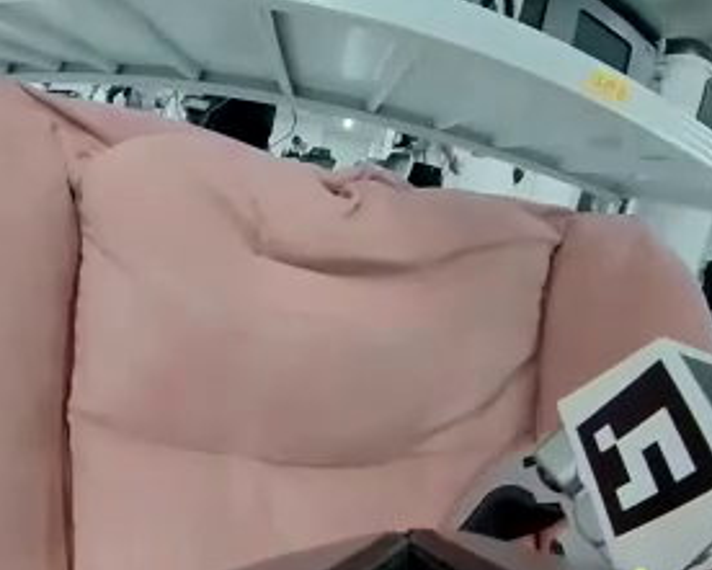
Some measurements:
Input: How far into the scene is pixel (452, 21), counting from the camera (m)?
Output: about 0.273 m
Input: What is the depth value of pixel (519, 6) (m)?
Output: about 0.428 m
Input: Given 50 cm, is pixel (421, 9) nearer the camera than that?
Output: yes
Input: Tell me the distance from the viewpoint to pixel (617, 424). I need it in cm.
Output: about 14.3 cm
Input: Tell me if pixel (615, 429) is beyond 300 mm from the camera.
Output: no
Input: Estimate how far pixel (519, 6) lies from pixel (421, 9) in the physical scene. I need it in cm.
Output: about 27.0 cm
